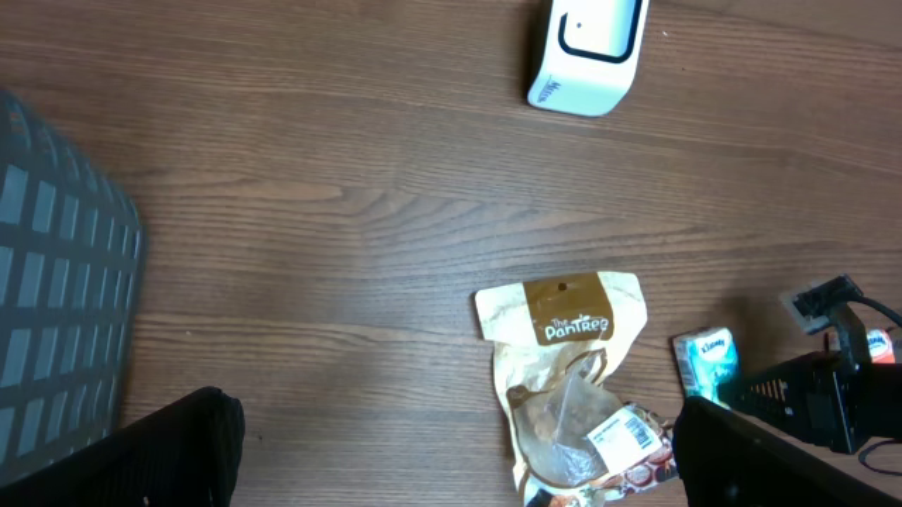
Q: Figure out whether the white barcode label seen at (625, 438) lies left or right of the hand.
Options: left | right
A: right
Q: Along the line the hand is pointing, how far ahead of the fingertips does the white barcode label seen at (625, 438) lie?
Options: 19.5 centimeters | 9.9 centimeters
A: 19.5 centimeters
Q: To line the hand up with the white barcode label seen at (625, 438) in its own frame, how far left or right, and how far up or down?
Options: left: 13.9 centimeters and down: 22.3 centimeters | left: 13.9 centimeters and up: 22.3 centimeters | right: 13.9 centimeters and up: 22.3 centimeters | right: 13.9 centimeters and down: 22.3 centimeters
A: right: 13.9 centimeters and down: 22.3 centimeters
